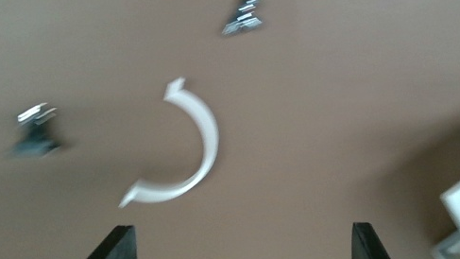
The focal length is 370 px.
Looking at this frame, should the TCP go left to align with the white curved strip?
Yep.
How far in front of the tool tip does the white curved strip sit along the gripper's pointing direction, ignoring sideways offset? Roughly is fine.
Looks like 37 cm.
